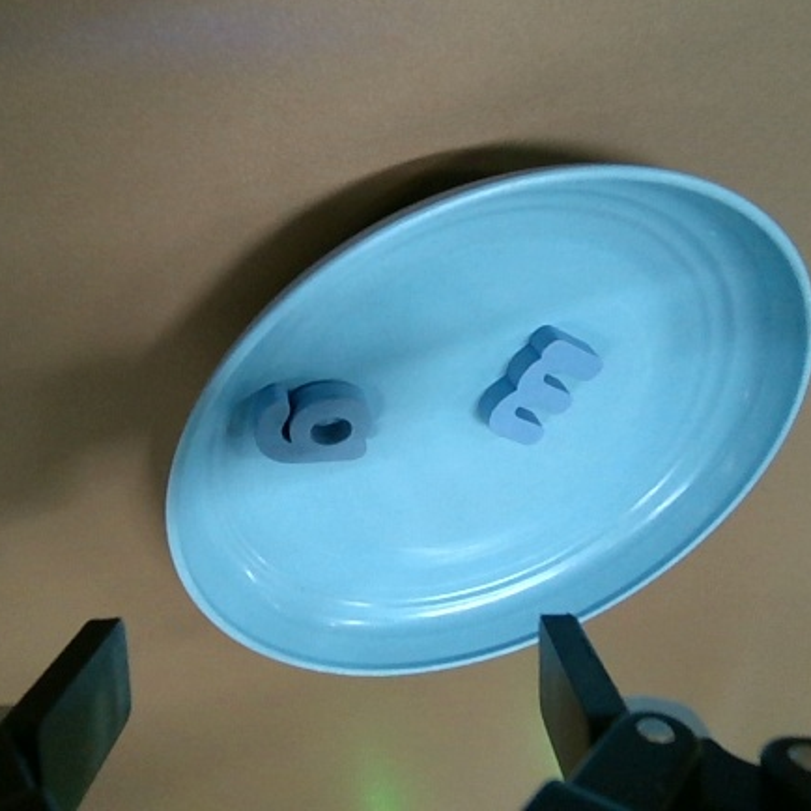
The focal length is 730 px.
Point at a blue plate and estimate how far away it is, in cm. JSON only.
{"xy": [419, 554], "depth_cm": 25.2}
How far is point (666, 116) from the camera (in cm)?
18.1
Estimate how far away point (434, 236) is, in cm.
17.6
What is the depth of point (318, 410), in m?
0.195
